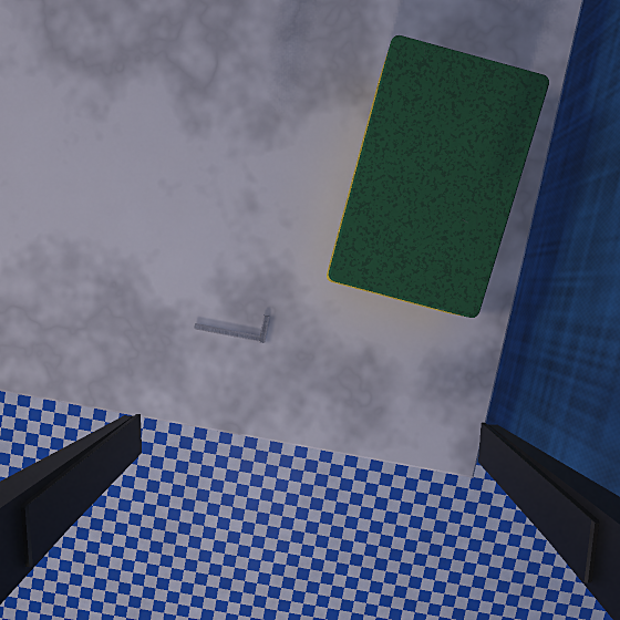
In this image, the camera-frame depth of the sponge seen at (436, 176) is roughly 15.5 cm.
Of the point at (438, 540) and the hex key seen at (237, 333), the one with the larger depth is the point at (438, 540).
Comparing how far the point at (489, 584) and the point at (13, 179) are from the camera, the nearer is the point at (13, 179).
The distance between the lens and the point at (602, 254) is 17.2 cm.
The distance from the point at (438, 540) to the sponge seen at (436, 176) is 115.3 cm.
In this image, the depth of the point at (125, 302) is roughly 19.3 cm.
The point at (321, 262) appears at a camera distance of 19.0 cm.
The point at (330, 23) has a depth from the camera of 18.1 cm.
